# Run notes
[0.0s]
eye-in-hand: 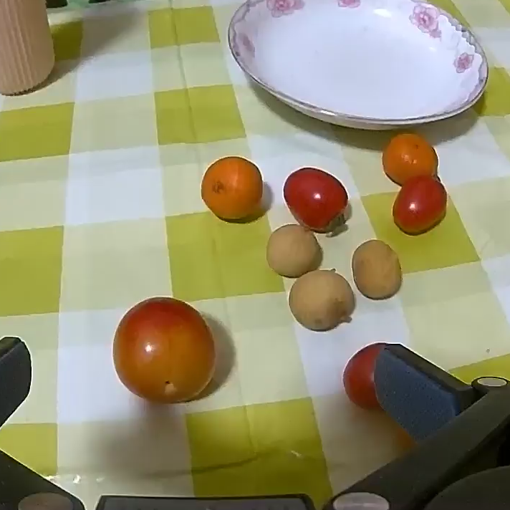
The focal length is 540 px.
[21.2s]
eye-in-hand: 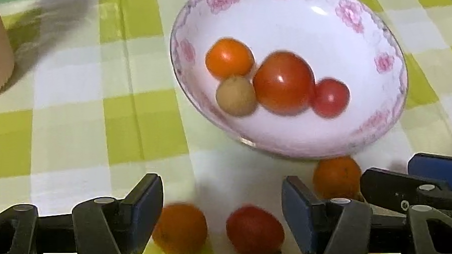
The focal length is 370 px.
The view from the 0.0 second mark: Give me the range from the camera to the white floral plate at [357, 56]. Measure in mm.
377 mm
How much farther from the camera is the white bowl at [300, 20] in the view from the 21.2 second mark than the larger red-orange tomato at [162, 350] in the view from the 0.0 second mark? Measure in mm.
124 mm
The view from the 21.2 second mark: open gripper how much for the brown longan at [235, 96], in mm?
26 mm
